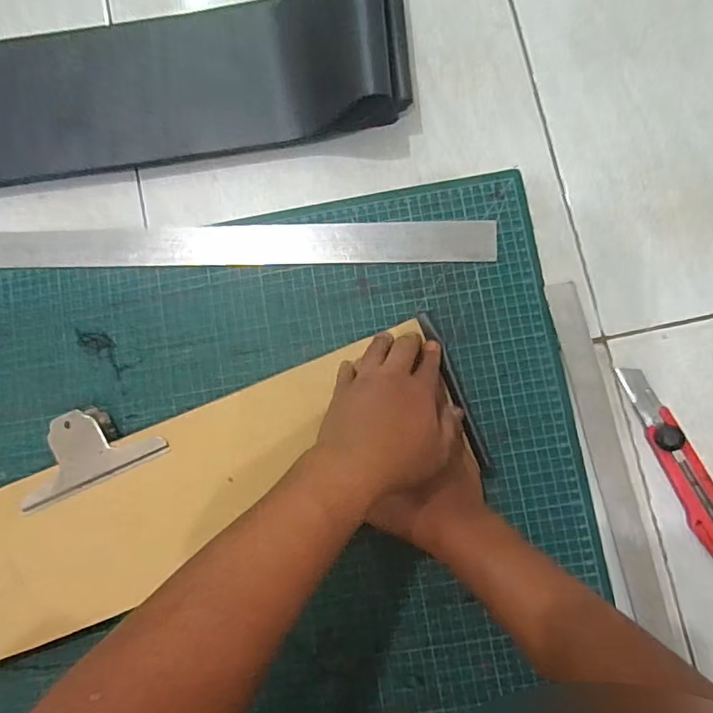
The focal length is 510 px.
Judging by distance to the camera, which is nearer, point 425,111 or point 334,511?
point 334,511

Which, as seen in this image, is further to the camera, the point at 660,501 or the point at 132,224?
the point at 132,224

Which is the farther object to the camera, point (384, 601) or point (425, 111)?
point (425, 111)

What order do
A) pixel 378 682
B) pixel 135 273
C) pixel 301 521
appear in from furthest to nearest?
pixel 135 273 → pixel 378 682 → pixel 301 521

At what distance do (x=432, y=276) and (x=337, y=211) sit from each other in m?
0.111

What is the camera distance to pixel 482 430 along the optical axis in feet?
1.498

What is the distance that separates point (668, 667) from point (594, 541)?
13.9cm

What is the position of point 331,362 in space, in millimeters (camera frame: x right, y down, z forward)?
(-23, 6, 456)

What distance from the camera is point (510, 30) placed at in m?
0.502

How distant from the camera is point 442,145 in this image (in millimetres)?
492

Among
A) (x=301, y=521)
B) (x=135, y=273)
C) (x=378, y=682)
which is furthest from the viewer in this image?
(x=135, y=273)

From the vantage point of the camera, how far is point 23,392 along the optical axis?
0.483m

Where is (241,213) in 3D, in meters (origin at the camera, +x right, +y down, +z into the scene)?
(-0.114, -0.141, 0.499)

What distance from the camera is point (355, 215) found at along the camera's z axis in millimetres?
489

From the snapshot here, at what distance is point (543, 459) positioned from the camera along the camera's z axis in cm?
45.0

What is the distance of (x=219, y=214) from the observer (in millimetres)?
499

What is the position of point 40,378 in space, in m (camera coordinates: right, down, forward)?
(-0.311, 0.022, 0.484)

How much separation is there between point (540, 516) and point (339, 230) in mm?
316

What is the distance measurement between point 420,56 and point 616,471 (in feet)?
1.404

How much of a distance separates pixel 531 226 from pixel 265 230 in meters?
0.252

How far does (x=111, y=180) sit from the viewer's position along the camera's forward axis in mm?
511

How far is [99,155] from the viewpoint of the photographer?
0.508 meters

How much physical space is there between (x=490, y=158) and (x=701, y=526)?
0.374 m
